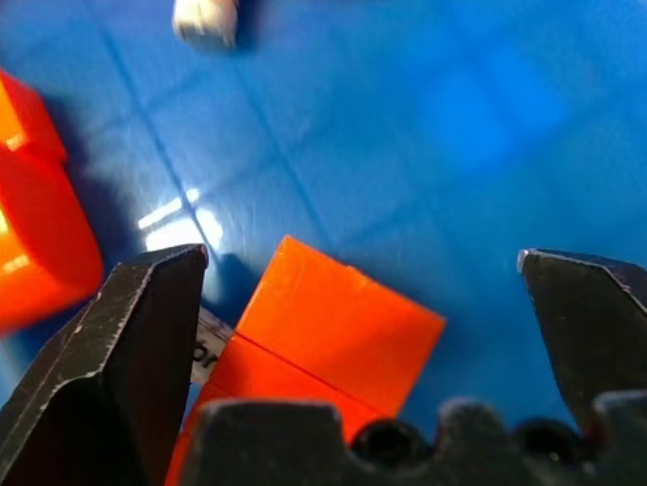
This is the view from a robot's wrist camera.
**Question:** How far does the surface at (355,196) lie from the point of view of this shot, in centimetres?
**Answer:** 11.7 cm

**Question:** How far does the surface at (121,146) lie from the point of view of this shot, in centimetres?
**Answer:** 12.3 cm

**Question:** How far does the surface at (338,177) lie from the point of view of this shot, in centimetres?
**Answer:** 11.8 cm

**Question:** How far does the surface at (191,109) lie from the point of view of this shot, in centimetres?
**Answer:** 12.3 cm

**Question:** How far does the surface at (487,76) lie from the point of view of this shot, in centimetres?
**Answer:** 11.8 cm

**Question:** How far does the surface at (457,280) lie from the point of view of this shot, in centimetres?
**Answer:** 11.2 cm

